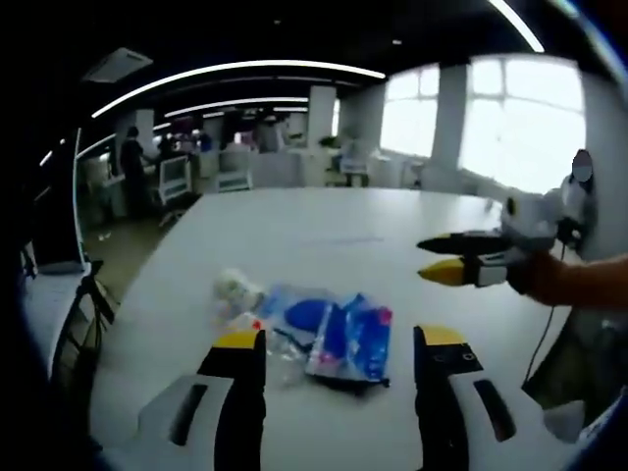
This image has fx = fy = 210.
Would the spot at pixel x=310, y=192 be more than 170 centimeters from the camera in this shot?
no
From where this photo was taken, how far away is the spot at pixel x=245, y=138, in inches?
~109.0 inches
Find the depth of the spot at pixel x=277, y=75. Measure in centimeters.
~349.7 centimeters
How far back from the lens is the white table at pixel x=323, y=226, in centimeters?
~69.8 centimeters
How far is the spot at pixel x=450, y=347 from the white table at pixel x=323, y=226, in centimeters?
~63.5 centimeters
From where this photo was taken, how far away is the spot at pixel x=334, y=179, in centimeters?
~328.5 centimeters
